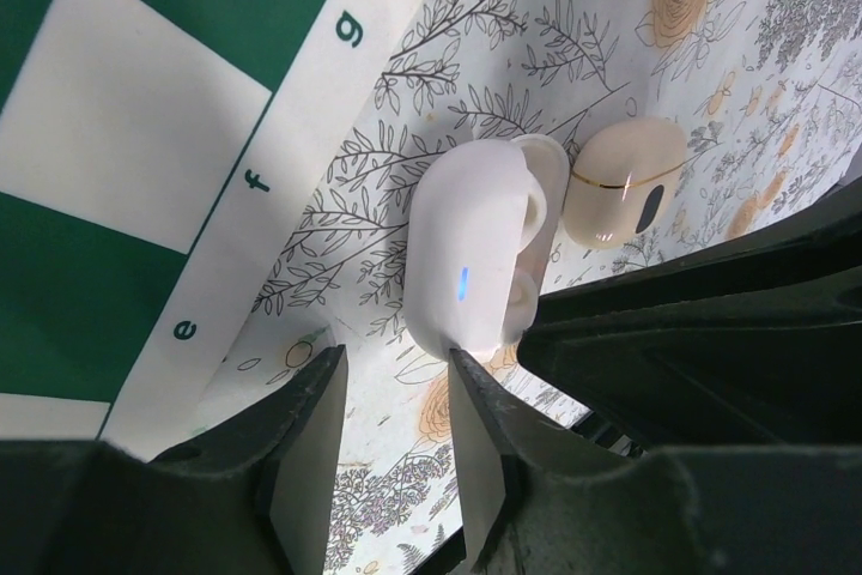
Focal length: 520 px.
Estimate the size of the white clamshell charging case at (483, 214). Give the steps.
Real size ≈ 5.6 cm
Opposite edges: (451, 347), (502, 141)
Size in pixels = √((502 − 451)² + (347 − 141)²) = 212 px
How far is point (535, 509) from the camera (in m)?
0.049
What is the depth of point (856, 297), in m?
0.104
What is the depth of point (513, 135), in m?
0.156
